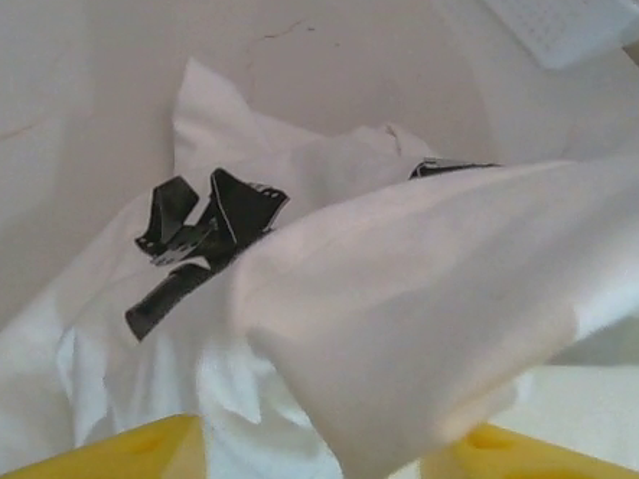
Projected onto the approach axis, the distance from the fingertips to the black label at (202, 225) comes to 187 millimeters.
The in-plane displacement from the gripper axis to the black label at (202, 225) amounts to 53 millimeters left and 48 millimeters down.
